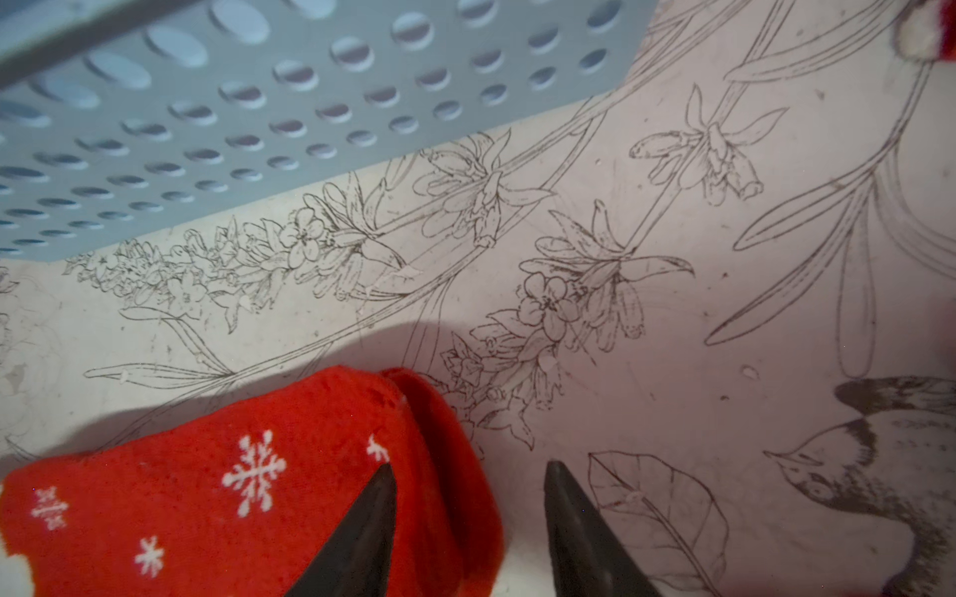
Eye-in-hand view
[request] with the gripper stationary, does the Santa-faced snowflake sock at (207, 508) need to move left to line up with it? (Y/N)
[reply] N.
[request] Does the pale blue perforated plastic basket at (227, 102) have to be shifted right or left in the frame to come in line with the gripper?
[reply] right
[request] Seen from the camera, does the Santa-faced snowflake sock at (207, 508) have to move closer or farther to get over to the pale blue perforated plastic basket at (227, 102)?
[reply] closer
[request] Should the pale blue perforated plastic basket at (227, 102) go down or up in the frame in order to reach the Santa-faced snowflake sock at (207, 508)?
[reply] down
